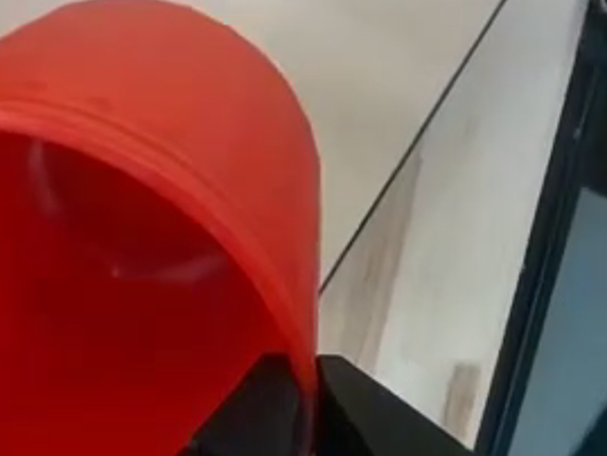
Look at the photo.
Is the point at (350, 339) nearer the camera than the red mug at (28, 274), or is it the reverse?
red mug at (28, 274)
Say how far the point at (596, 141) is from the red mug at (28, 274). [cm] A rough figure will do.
31
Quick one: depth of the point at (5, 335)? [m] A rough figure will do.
0.15
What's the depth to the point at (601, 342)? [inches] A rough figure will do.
17
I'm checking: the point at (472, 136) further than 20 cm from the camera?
Yes.
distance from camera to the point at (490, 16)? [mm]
303
